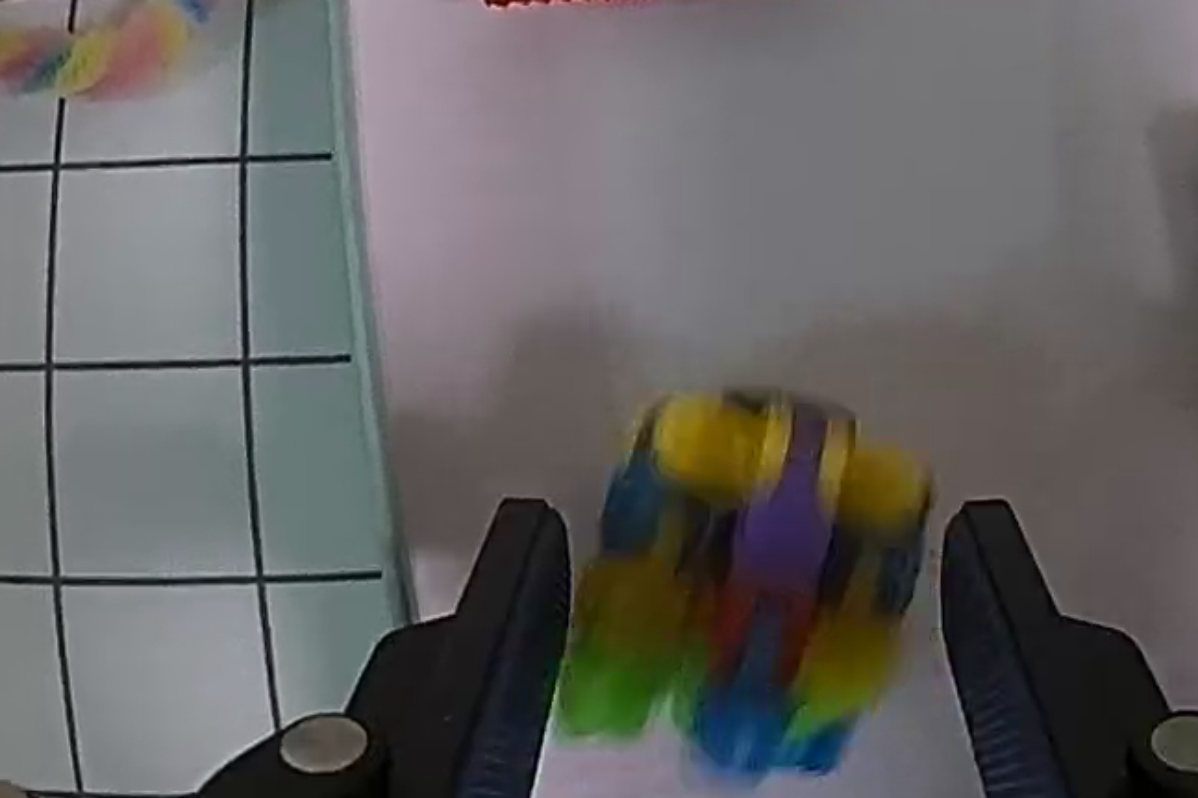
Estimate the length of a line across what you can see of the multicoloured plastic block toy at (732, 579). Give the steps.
Actual span ≈ 3.3 cm
Endpoints: (598, 546), (902, 621)
Apparent span = √((902 − 598)² + (621 − 546)²) = 313 px
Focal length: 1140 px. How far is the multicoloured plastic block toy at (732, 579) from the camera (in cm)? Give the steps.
Depth = focal length × actual span / apparent span = 1140 × 3.3 / 313 = 12.0 cm
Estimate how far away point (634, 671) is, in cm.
11.0
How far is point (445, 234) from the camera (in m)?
0.154
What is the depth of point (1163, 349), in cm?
17.8
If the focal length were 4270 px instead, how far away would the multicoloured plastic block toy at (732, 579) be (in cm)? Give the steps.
Depth = focal length × actual span / apparent span = 4270 × 3.3 / 313 = 45.0 cm
